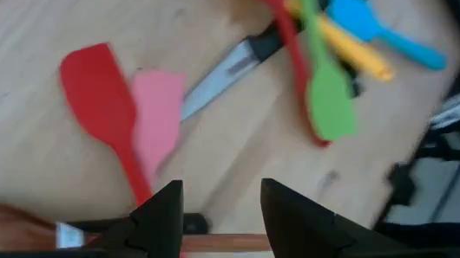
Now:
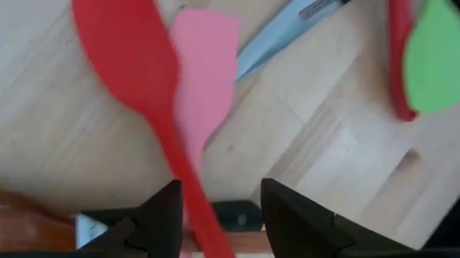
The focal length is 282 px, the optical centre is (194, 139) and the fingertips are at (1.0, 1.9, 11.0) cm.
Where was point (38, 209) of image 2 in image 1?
[30, 220]
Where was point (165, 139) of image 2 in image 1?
[126, 165]
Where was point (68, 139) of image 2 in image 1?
[54, 165]
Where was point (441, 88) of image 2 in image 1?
[338, 121]
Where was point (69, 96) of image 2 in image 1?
[56, 133]
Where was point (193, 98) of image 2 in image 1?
[148, 134]
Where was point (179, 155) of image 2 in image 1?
[138, 178]
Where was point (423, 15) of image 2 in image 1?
[315, 71]
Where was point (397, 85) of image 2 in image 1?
[308, 120]
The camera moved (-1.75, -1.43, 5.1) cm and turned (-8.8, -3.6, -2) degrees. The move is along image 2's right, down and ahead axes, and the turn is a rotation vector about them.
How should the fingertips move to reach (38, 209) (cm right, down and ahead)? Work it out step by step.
Match in image 1: (30, 220)
Lens distortion: small
Without the rotation = (30, 220) rotated by (8.8, 3.6, 2) degrees = (55, 168)
Disparity in y = 168 - 209 = -41 px
Pixels from centre = 168 - 139 = 29 px
Depth = (focal length × move down - pixels from centre × move ahead) / disparity = (282 × (-1.43) - 29 × 5.1) / (-41) = (-403.26 - 147.9) / (-41) = -551.16 / (-41) = 13.4 cm
Right of the camera = (x - centre x) × depth / focal length = (38 - 194) × 13.4 / 282 = -7.4 cm
Down from the camera = (y - centre y) × depth / focal length = (209 - 139) × 13.4 / 282 = 3.3 cm
Offset = (right, down, depth) - fingertips = (-7.4, 3.3, 13.4) - (1.0, 1.9, 11.0) = (-8.4, 1.4, 2.4) cm
Would the fingertips close on that exact spot? no
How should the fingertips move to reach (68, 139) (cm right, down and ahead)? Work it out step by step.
Match in image 1: (54, 165)
Lens distortion: small
Without the rotation = (54, 165) rotated by (8.8, 3.6, 2) degrees = (76, 117)
Disparity in y = 117 - 139 = -22 px
Pixels from centre = 117 - 139 = -22 px
Depth = (focal length × move down - pixels from centre × move ahead) / disparity = (282 × (-1.43) - (-22) × 5.1) / (-22) = (-403.26 - (-112.2)) / (-22) = -291.06 / (-22) = 13.2 cm
Right of the camera = (x - centre x) × depth / focal length = (68 - 194) × 13.2 / 282 = -5.9 cm
Down from the camera = (y - centre y) × depth / focal length = (139 - 139) × 13.2 / 282 = 0.0 cm
Offset = (right, down, depth) - fingertips = (-5.9, 0.0, 13.2) - (1.0, 1.9, 11.0) = (-6.9, -1.9, 2.2) cm
Would the fingertips close on that exact spot? no
